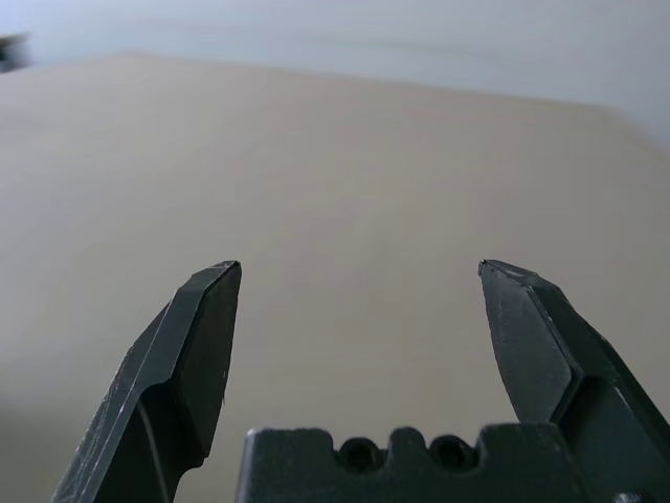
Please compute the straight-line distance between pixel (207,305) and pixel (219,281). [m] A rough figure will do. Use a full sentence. The estimated distance from pixel (219,281) to pixel (207,305) is 0.01 m.
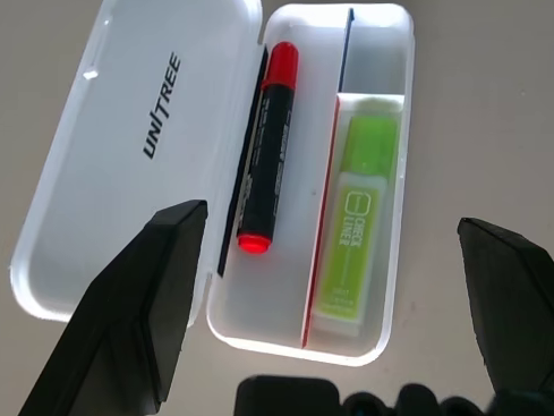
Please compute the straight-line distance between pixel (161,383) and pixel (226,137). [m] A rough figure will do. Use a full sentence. The estimated distance from pixel (226,137) to pixel (161,383) is 0.17 m.
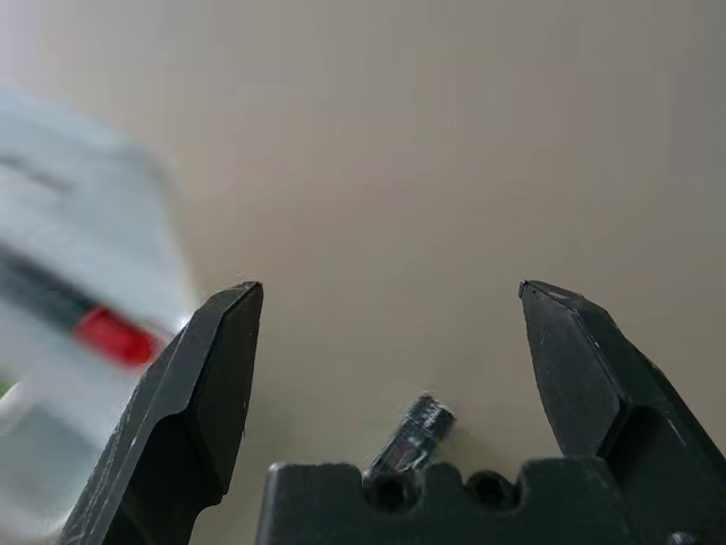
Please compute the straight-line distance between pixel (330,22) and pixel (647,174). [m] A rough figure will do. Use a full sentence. The estimated distance from pixel (647,174) to pixel (330,22) is 0.25 m.
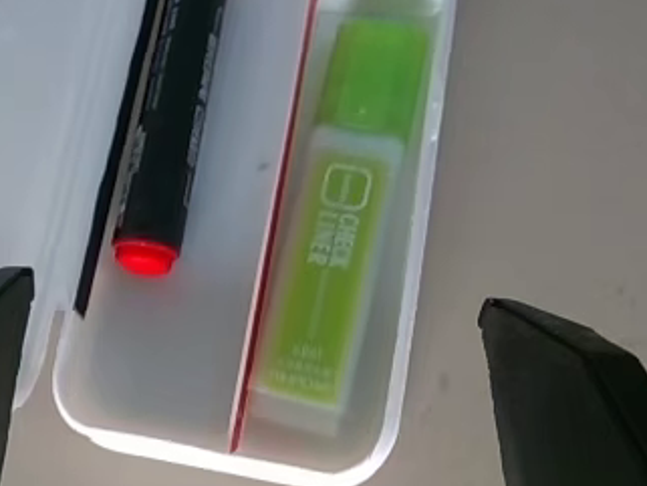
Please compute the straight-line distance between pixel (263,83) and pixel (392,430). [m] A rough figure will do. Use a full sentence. The estimated distance from pixel (392,430) to pixel (263,83) is 0.10 m.
